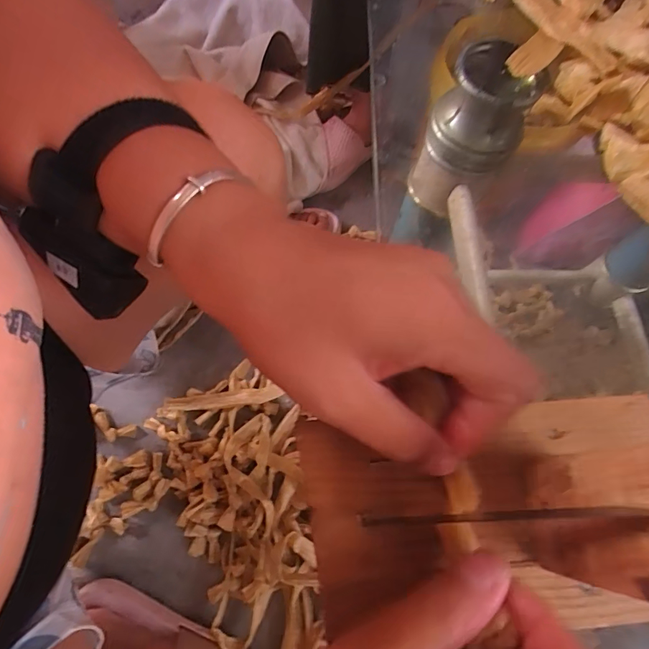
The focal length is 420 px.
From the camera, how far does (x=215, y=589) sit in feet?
1.86

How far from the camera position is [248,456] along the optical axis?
610mm

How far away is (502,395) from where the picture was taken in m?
0.14

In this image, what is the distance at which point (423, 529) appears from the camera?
170 millimetres

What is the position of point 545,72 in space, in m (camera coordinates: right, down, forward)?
(0.170, -0.194, 0.326)

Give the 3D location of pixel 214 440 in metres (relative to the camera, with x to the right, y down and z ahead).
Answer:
(-0.164, 0.172, 0.628)

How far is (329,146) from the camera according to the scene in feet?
2.70

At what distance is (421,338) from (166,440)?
59.3 cm

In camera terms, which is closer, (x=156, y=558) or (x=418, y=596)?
(x=418, y=596)

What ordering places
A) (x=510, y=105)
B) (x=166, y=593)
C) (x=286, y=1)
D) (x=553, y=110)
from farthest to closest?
(x=286, y=1) > (x=166, y=593) > (x=510, y=105) > (x=553, y=110)

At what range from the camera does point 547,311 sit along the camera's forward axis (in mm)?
764

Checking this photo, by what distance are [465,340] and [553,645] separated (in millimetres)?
94

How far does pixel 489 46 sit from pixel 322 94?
46.1 centimetres

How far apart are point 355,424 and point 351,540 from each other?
0.05m

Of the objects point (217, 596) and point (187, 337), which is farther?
point (187, 337)

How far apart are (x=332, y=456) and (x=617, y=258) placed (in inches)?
25.19

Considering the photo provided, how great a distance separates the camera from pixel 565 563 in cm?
15.2

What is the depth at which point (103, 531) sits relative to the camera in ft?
1.89

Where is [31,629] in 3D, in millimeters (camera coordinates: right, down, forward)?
(-201, 210, 291)

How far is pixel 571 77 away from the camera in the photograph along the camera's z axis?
315 millimetres

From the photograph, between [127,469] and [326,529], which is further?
[127,469]

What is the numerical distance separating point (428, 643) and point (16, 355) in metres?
0.20

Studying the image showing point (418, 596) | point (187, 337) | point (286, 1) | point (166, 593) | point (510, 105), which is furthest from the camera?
point (286, 1)
